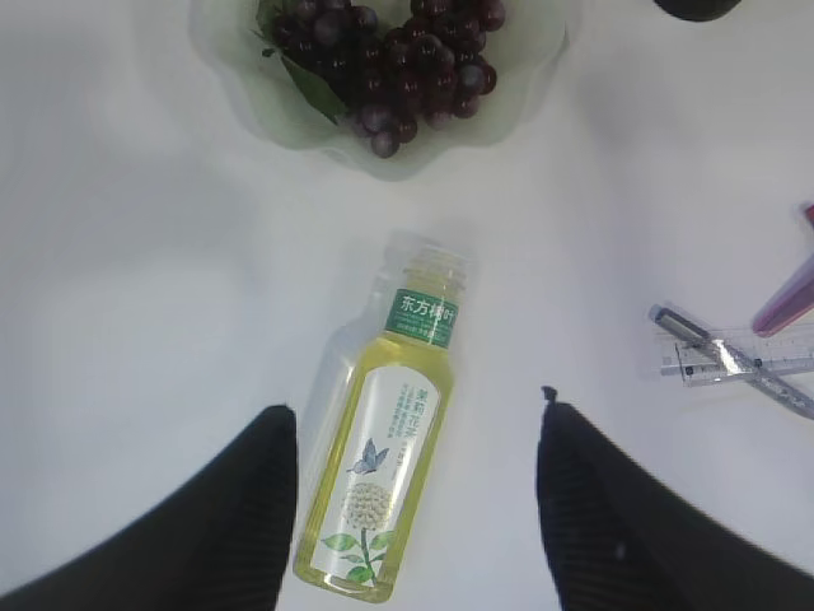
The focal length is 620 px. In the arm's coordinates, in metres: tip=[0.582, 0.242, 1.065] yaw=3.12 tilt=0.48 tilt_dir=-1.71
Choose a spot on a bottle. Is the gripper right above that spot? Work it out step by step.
Bottle: at (380, 484)
Going straight down, the gripper lands at: (387, 387)
Error right in the picture ≈ -0.003 m
Error up in the picture ≈ -0.053 m
Picture right, in the arm's axes = (cos(yaw), sin(yaw)) = (cos(3.12), sin(3.12)) = (-1.000, 0.022)
Picture up, in the arm's axes = (-sin(yaw), cos(yaw)) = (-0.022, -1.000)
Move = error right × picture right + error up × picture up = -0.003 × (-1.000, 0.022) + (-0.053) × (-0.022, -1.000) = (0.004, 0.053) m
Target = tip + move = (0.582, 0.242) + (0.004, 0.053) = (0.586, 0.295) m
Length of the move = √(0.004² + 0.053²) = 0.053 m
Lined up (within 0.02 m)? 0.053 ≥ 0.02, so no
